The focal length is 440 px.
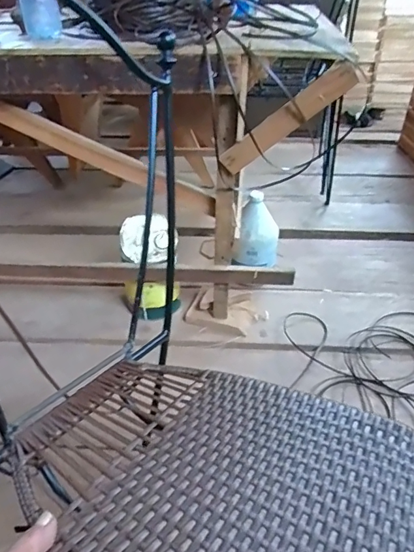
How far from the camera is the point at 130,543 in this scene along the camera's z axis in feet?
1.23

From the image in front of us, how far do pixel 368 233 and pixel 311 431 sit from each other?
1372 mm

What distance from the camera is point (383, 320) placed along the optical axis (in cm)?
130.2

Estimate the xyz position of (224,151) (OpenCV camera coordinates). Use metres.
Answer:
(0.041, -0.282, 0.996)

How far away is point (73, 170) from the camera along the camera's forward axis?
2.13m

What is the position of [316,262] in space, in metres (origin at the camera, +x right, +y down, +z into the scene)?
(0.393, -0.048, 1.575)

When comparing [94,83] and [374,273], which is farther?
[374,273]

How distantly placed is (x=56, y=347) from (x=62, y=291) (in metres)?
0.19

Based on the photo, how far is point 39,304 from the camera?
134.8 cm

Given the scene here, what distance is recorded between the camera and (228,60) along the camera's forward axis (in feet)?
2.84

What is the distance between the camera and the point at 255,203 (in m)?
1.34

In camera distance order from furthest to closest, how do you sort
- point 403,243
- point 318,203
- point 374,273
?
point 318,203
point 403,243
point 374,273

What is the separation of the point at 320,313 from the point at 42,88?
940 millimetres

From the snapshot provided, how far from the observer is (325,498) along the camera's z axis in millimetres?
436

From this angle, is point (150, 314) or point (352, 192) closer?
point (150, 314)

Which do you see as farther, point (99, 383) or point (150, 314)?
point (150, 314)

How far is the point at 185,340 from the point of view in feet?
4.11

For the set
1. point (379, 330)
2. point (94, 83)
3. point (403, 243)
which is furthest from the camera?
point (403, 243)

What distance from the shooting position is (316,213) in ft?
6.04

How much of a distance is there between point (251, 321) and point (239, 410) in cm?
75.3

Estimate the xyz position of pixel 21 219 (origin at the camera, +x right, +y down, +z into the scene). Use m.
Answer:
(-0.746, -0.227, 1.763)

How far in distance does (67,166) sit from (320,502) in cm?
203.0

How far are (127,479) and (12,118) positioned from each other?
90.5 centimetres
